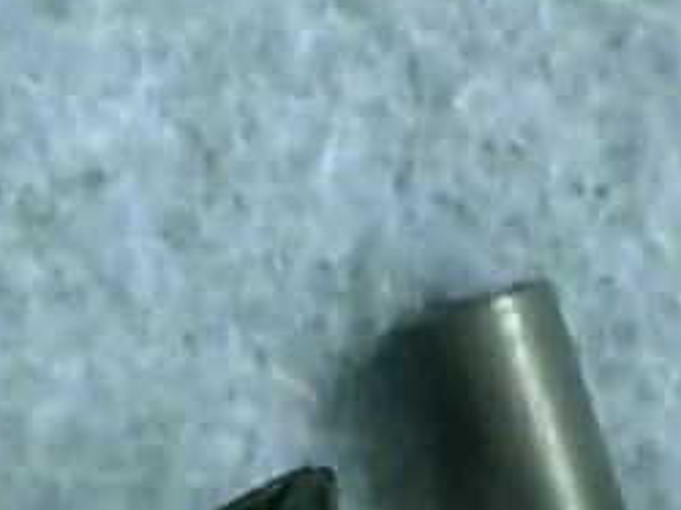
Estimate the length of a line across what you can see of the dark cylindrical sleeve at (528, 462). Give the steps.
Actual span: about 1.6 cm
Endpoints: (447, 490), (603, 438)
Span in the image = sqrt((603 - 447)^2 + (490 - 438)^2) = 164 px
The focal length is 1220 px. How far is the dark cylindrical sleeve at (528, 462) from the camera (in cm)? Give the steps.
Distance from the camera = focal length * actual span / span in the image = 1220 * 1.6 / 164 = 11.9 cm
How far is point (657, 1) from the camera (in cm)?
13.6
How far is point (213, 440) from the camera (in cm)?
13.4
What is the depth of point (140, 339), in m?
0.133
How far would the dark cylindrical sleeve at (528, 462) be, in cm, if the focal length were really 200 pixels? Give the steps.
Distance from the camera = focal length * actual span / span in the image = 200 * 1.6 / 164 = 2.0 cm
